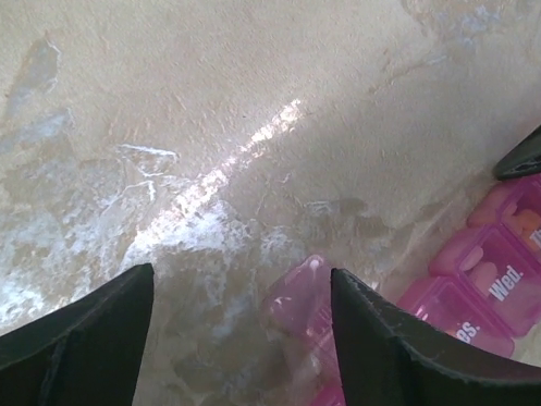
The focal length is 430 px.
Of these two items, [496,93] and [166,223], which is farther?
[496,93]

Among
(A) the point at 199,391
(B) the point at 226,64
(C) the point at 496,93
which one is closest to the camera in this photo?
(A) the point at 199,391

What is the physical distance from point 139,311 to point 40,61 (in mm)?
105

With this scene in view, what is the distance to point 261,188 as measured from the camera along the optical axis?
17.2 centimetres

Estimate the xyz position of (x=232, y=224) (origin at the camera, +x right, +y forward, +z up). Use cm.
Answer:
(-1.5, 16.7, -0.9)

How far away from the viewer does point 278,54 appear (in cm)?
18.2

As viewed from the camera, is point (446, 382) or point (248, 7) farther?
point (248, 7)

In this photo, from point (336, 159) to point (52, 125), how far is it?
113 mm

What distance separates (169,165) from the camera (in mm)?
166

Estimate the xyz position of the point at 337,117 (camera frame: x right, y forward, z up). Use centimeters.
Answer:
(2.9, 18.3, 3.7)

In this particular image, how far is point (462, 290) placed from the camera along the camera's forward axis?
0.520 feet

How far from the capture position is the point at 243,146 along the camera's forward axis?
173 millimetres

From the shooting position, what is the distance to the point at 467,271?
16.1 cm

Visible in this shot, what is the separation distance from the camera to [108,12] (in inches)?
6.70

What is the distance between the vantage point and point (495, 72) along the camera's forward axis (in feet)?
0.664

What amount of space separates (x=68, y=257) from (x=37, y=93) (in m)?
0.064

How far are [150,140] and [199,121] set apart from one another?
21 mm

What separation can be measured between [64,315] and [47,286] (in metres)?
0.062

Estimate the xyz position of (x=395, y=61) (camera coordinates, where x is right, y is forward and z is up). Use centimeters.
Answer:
(5.6, 19.3, 6.4)

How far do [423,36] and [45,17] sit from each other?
0.163 metres

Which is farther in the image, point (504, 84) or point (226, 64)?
point (504, 84)

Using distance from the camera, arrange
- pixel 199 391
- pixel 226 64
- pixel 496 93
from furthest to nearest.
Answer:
1. pixel 496 93
2. pixel 226 64
3. pixel 199 391

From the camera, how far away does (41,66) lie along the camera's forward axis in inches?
6.37
